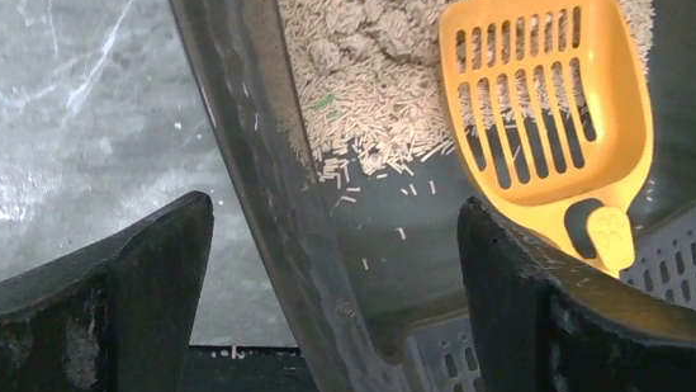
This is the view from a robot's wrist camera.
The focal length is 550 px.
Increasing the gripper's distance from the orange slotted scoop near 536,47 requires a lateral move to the left.
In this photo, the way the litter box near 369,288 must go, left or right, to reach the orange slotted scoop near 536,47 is right.
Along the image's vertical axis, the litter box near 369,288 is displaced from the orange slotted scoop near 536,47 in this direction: down.
